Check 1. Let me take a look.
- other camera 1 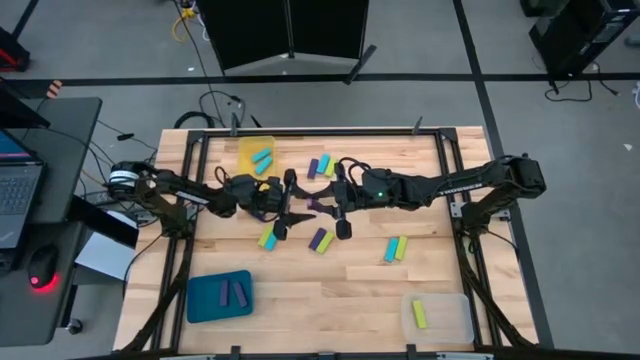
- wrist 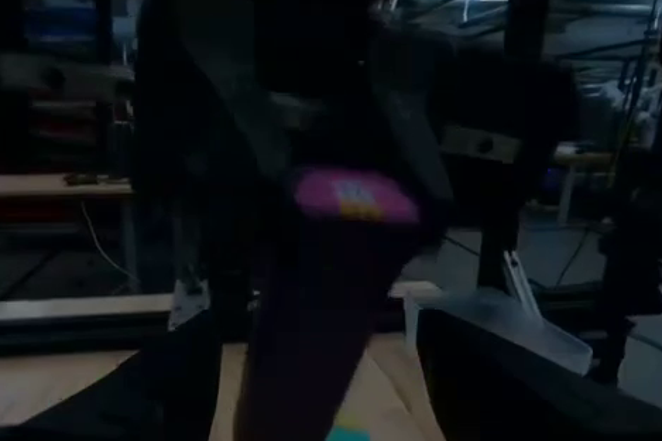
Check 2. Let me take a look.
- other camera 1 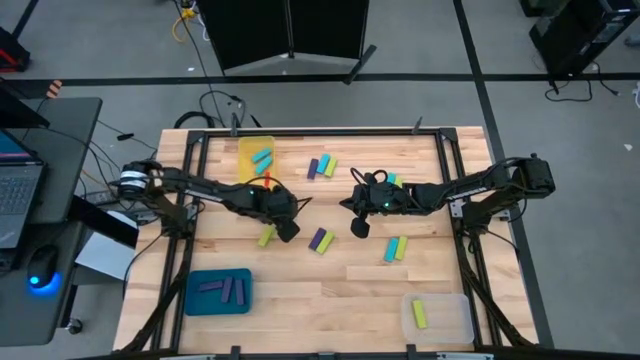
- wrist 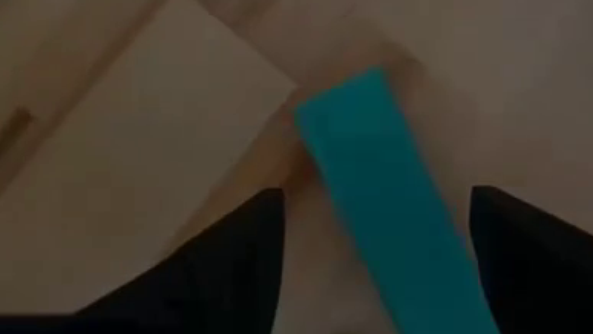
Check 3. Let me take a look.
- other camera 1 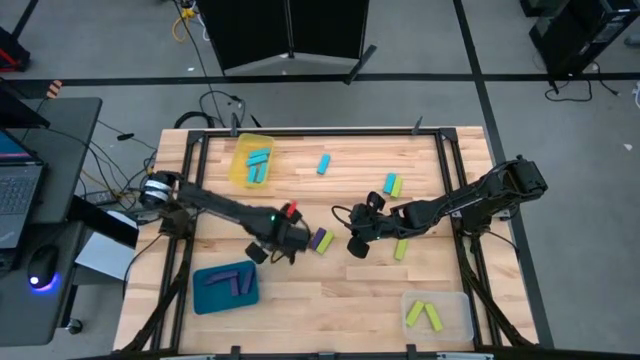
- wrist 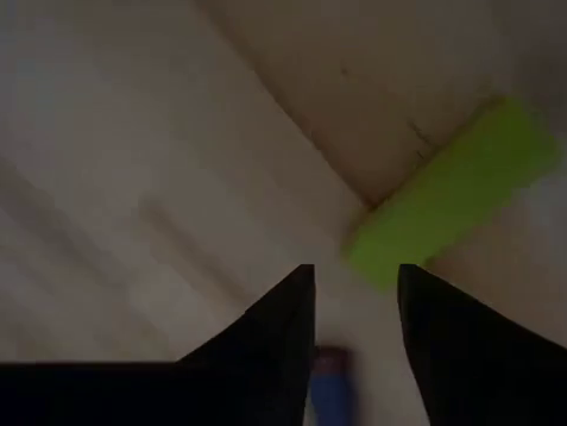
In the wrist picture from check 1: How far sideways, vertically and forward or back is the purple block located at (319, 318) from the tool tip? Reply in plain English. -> Move 0cm left, 1cm up and 2cm back.
